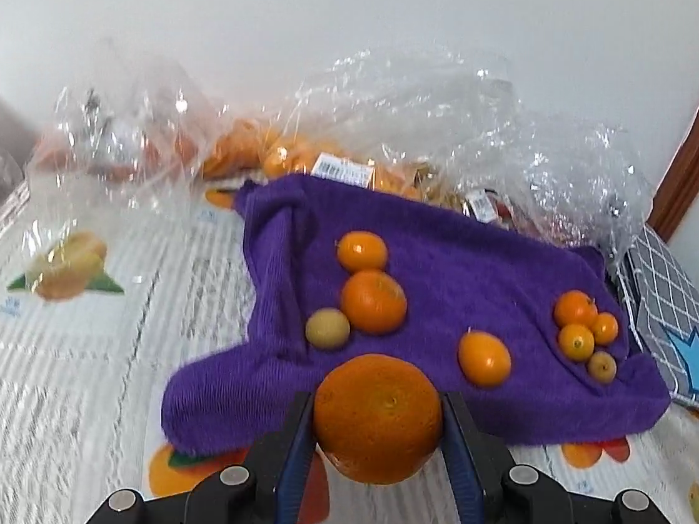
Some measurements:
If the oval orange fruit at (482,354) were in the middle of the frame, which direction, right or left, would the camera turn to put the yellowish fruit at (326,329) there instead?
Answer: Left
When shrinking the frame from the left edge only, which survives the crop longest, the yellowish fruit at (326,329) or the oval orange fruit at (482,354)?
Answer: The oval orange fruit
